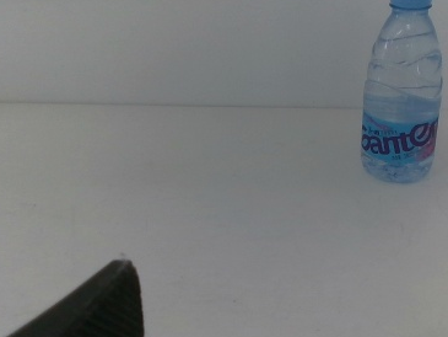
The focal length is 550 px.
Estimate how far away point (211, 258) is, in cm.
40.4
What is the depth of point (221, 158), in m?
0.542
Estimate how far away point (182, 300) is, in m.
0.365
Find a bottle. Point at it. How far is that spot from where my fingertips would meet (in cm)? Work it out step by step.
Where the fingertips would meet: pixel (311, 301), depth ≈ 11.9 cm
Bottle: pixel (401, 91), depth ≈ 44.6 cm
Ahead = object depth − fingertip depth = 44.6 − 11.9 = 32.7 cm
Right of the fingertips ≈ 9.1 cm
Down from the fingertips ≈ -8.1 cm
Total distance = √(ahead² + right² + down²) = √(32.7² + 9.1² + (-8.1)²) = 34.9 cm
